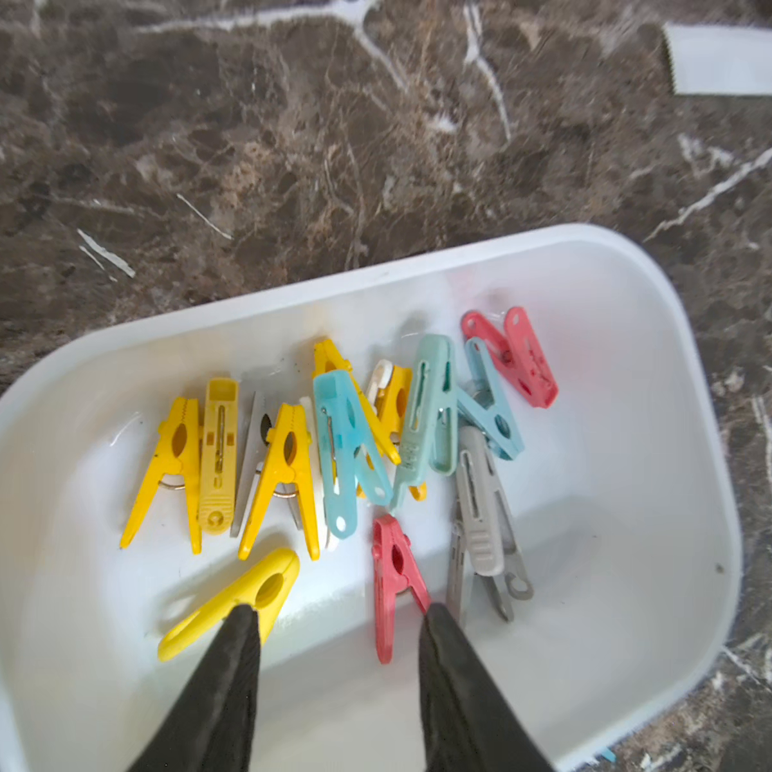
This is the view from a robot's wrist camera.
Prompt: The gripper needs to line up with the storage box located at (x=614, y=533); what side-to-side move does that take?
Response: Right: 5.3 in.

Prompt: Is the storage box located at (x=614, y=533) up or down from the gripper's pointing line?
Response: Down.

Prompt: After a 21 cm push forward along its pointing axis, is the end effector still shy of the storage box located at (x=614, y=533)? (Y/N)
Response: N.

